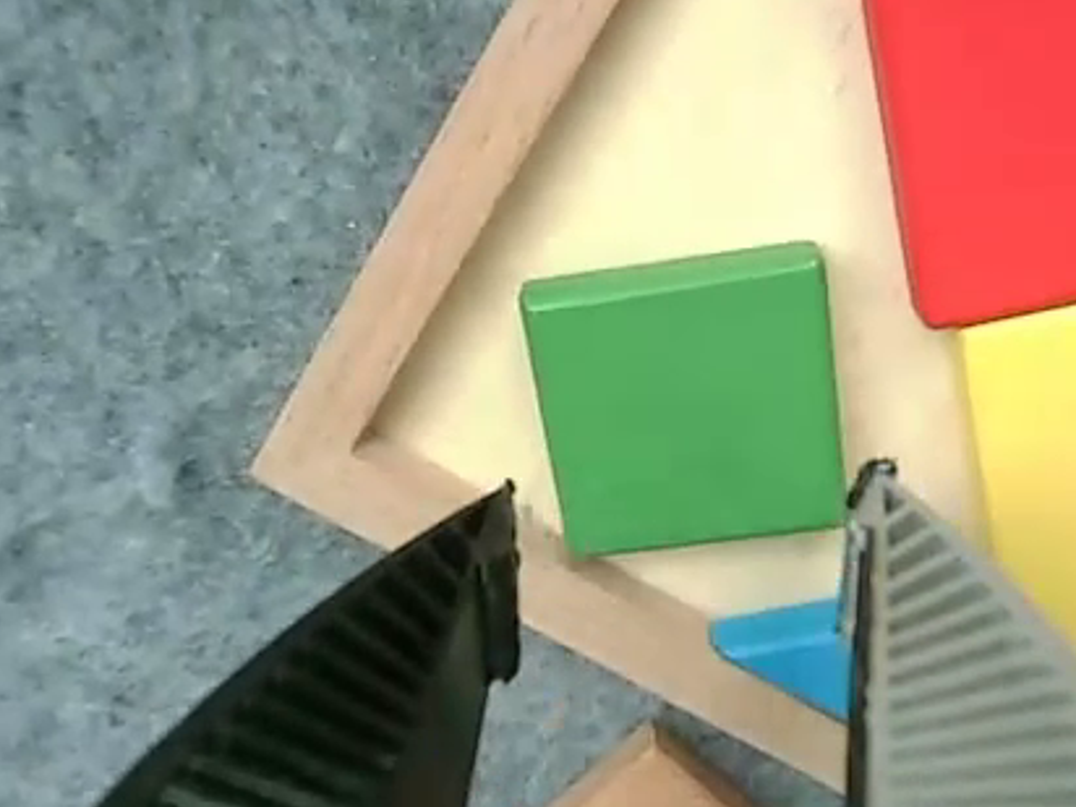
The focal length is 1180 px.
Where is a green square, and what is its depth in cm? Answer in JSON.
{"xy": [688, 393], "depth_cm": 13.8}
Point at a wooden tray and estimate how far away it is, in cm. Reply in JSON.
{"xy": [450, 197], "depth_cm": 13.5}
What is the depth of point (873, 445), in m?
0.150
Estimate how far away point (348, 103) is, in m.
0.139
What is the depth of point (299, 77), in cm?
13.8
